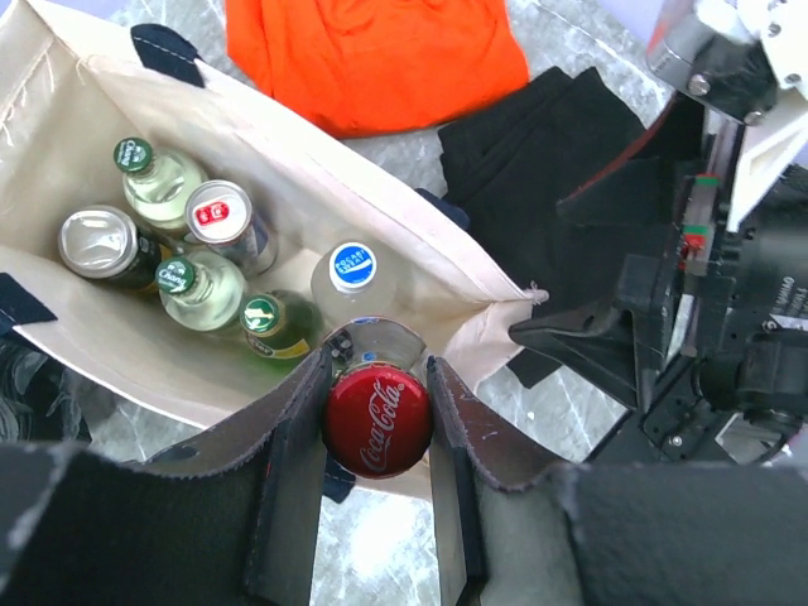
(1) If you slide a card upward over the picture from the bottom, which of the Coca-Cola bottle located at (376, 423) or the Chang bottle located at (203, 289) disappears later?
Solution: The Chang bottle
(2) If the Coca-Cola bottle located at (376, 423) is towed to the right on screen, is it being pulled toward the Chang bottle located at (203, 289)?
Solution: No
(3) Which direction, as seen by the camera, would carry the Coca-Cola bottle located at (376, 423) away from the Chang bottle located at (203, 289) rather than toward it: left or right?
Solution: Right
(4) If something moved straight from the lens to each object at the same pace, which trip, to the Chang bottle located at (203, 289) or the Coca-Cola bottle located at (376, 423), would be slower?
Solution: The Chang bottle
(5) Suppose scene points in front of the lens get negative z values. Which object's z is the maximum of the two, the Coca-Cola bottle located at (376, 423) or the Chang bottle located at (203, 289)?
Solution: The Coca-Cola bottle
